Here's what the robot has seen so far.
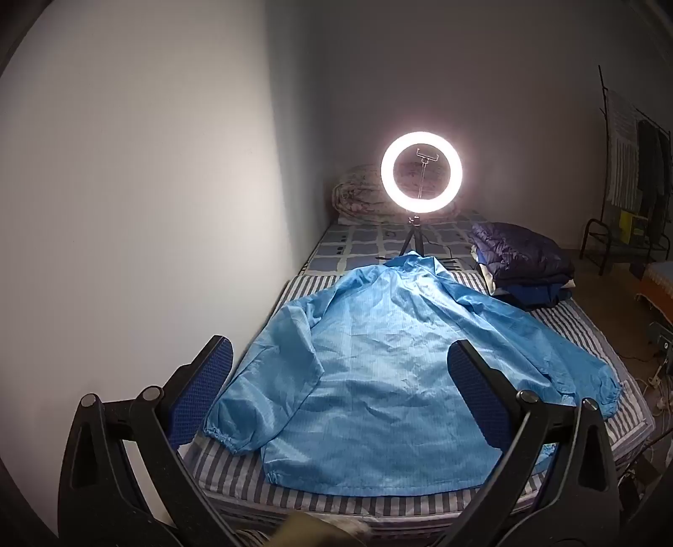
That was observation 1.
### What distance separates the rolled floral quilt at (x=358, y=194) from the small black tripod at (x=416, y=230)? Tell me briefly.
My estimate is 60.6cm.

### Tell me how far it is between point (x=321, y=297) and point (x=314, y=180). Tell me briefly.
Around 65.2cm.

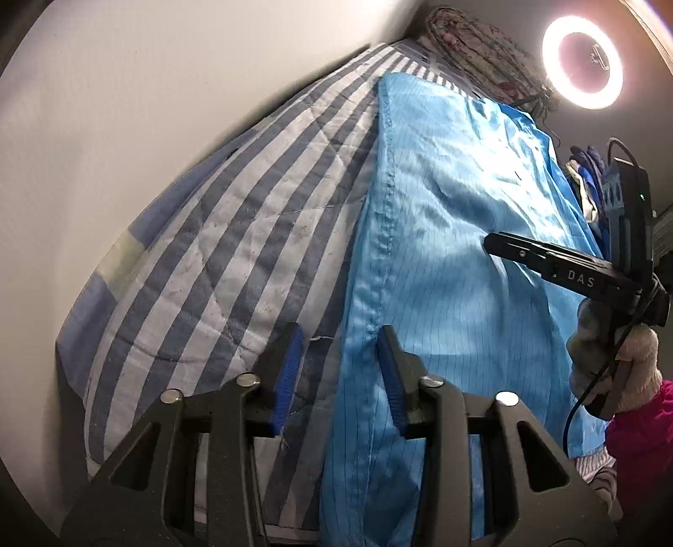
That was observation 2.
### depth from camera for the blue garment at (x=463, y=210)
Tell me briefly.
Somewhere near 20.5cm.

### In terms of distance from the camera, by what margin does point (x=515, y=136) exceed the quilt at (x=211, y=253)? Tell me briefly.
Just about 28.7cm.

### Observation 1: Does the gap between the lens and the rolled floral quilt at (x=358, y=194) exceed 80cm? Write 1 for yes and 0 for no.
1

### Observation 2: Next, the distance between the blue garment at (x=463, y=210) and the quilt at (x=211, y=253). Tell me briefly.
The distance is about 20.0cm.

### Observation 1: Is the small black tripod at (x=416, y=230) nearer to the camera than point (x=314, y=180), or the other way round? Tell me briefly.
The small black tripod at (x=416, y=230), it seems.

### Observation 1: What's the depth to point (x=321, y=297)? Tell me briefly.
Roughly 74.3cm from the viewpoint.

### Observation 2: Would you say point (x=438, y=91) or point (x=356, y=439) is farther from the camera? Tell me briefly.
Point (x=438, y=91), by depth.

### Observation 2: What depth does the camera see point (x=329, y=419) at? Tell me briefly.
Depth: 10.7cm.

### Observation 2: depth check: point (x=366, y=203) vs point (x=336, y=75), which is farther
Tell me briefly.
Point (x=336, y=75), it's more distant.

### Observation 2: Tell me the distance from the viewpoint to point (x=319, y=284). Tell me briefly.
That's 13.5cm.

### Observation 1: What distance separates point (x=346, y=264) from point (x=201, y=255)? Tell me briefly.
Close to 64.6cm.

